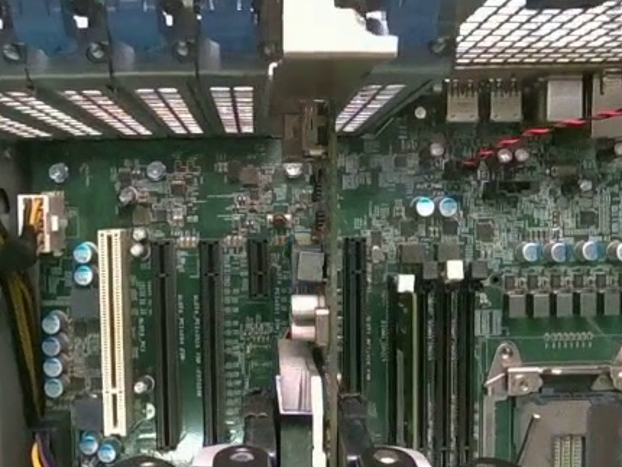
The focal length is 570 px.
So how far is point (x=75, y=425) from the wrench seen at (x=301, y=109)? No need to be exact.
Not in this picture

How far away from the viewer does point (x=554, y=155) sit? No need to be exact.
About 0.26 meters

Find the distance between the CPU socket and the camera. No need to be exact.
About 0.26 meters

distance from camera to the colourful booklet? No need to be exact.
Not in the image

